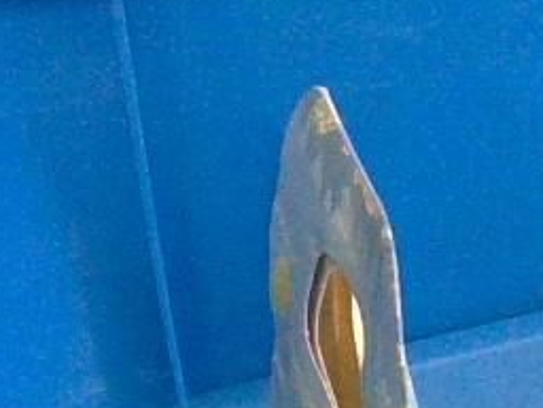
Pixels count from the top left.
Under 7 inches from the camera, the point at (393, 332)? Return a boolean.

true

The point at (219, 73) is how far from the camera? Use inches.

around 9.2 inches

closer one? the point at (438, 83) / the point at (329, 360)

the point at (329, 360)

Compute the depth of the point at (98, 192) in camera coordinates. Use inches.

around 9.6 inches

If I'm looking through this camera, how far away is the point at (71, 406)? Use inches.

around 10.9 inches

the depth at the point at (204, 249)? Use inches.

around 10.2 inches

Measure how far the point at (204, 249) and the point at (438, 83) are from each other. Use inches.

around 3.3 inches

